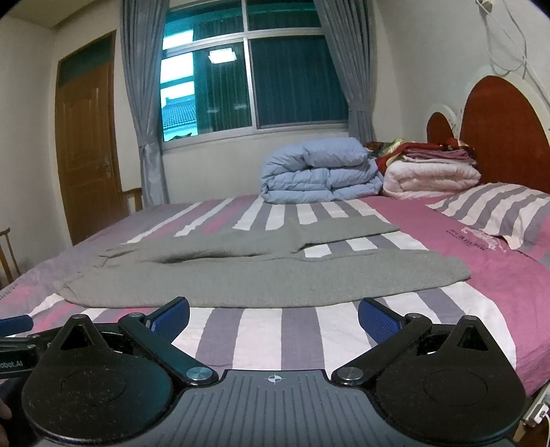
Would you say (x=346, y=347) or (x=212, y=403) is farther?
(x=346, y=347)

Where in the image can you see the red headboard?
(505, 130)

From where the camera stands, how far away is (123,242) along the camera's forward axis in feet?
2.656

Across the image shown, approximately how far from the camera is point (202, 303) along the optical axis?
38.9 cm

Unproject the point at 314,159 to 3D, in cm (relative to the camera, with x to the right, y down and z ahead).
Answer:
(16.2, -33.8, 105.5)

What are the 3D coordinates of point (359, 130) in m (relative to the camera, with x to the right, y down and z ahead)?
(0.632, -0.820, 1.764)

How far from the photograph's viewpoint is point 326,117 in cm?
188.2

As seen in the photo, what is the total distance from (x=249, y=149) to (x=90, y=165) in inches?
57.34

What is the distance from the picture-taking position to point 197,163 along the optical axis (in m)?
1.901

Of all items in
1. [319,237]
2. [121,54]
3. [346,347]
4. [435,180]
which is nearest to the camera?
[346,347]

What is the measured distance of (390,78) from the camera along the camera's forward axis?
1.697 metres

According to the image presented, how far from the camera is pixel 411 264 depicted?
1.423 ft

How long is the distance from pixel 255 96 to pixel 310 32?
2.540 feet

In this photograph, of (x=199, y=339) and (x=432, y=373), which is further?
(x=199, y=339)

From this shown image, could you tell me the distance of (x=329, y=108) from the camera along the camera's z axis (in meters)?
1.860

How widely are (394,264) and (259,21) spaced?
225.2 cm

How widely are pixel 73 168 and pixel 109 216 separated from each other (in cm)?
63.7

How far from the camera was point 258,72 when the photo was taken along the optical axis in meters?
1.763

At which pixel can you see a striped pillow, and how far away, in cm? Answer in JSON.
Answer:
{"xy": [494, 214], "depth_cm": 54.0}
